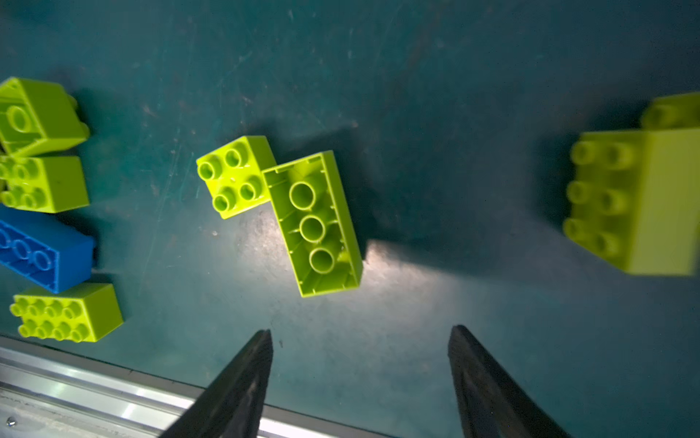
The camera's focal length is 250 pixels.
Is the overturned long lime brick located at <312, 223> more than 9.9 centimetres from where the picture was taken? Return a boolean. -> True
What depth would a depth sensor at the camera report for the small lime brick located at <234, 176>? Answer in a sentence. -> Looking through the camera, the small lime brick located at <234, 176> is about 12.4 centimetres away.
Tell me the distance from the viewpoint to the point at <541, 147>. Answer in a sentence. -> The z-distance from the camera to the point at <541, 147> is 11.5 centimetres.
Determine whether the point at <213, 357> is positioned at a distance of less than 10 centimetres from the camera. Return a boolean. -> False
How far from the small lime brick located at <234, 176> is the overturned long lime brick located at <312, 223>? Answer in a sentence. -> The real-world distance between the overturned long lime brick located at <312, 223> and the small lime brick located at <234, 176> is approximately 4.5 centimetres.
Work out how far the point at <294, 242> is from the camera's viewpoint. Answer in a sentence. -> The point at <294, 242> sits 12.7 centimetres from the camera.
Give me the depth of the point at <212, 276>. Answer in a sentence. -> Measured from the camera, the point at <212, 276> is 16.4 centimetres away.
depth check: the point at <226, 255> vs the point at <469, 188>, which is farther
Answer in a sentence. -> Between the point at <469, 188> and the point at <226, 255>, the one that lies farther from the camera is the point at <226, 255>.
